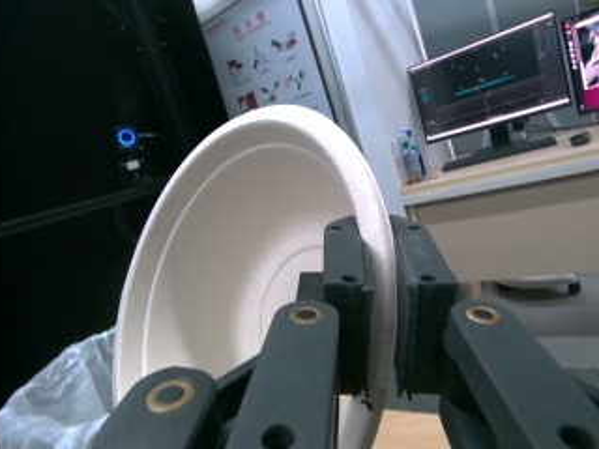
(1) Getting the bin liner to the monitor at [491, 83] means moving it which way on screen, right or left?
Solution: right
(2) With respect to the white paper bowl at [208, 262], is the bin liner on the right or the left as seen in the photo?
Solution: left
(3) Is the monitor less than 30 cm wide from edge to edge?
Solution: No.
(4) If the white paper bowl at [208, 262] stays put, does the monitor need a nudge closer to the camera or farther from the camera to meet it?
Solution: closer
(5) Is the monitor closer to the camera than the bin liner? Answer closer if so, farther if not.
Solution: farther
